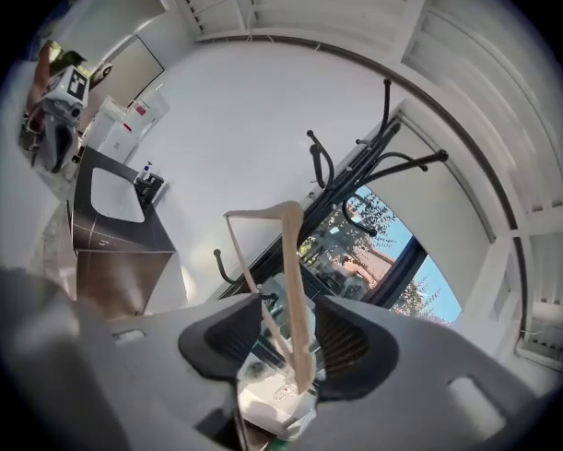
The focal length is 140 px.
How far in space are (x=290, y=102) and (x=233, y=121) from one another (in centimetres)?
36.1

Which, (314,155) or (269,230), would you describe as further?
(269,230)

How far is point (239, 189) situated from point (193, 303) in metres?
0.615

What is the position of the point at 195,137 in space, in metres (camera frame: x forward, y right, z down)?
(0.727, -0.551, -0.556)

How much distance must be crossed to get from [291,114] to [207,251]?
2.767ft

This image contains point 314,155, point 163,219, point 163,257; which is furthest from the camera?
point 163,219

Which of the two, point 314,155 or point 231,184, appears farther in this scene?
point 231,184

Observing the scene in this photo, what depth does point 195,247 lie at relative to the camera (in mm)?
620

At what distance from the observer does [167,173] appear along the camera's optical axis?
2.360 ft

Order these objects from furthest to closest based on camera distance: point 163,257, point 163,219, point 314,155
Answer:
point 163,219
point 163,257
point 314,155

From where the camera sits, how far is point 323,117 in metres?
0.632

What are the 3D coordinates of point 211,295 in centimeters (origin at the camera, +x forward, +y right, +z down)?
(57.8, -33.0, 32.7)

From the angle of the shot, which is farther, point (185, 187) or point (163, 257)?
point (185, 187)

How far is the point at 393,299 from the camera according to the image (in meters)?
0.667

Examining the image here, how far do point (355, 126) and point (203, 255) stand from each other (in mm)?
1028

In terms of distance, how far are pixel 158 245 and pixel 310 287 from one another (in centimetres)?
83.6

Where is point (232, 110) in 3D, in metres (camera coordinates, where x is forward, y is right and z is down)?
(0.721, -0.321, -0.740)

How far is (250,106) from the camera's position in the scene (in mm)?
707

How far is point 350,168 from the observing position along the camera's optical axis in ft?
0.961

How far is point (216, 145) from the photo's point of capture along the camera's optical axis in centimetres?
69.0

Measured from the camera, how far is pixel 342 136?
604mm

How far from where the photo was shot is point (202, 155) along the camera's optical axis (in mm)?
694

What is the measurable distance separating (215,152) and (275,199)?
0.455 m
